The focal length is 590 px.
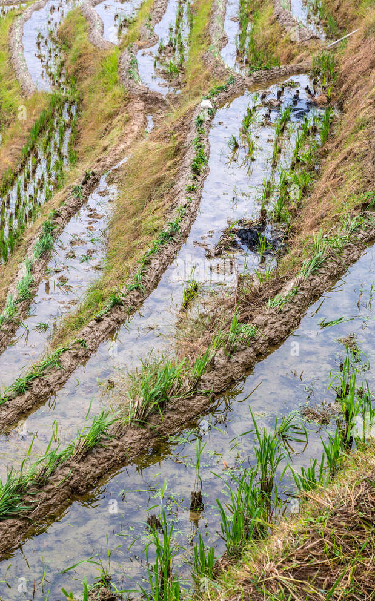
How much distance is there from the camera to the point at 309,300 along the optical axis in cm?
503

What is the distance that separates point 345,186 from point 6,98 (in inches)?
367

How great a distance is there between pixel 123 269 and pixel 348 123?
4262 mm

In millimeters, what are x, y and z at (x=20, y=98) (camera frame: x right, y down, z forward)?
(-3576, -4332, 12694)

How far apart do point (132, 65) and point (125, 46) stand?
2.19 m

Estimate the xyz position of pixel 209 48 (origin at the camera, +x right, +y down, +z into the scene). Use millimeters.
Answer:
(468, -5399, 12548)

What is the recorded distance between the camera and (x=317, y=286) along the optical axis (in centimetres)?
510

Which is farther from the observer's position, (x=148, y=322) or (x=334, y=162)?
(x=334, y=162)

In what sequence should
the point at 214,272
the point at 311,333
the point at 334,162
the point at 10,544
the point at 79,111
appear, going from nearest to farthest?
the point at 10,544 < the point at 311,333 < the point at 214,272 < the point at 334,162 < the point at 79,111

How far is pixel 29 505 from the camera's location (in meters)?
3.42

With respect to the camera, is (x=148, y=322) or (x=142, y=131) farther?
(x=142, y=131)

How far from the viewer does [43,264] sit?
260 inches

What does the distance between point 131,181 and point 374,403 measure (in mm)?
5336

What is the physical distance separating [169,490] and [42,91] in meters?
10.9

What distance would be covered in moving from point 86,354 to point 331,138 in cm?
519

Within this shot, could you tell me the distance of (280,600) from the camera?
2.56 m

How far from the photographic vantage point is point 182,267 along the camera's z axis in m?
5.87

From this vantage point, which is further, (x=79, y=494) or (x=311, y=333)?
(x=311, y=333)

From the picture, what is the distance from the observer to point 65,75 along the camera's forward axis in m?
14.1

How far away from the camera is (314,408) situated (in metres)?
3.91

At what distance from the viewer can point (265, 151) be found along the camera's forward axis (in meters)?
8.04

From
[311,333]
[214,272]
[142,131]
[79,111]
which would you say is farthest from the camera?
[79,111]

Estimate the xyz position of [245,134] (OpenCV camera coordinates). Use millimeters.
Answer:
(837, -2385, 8426)
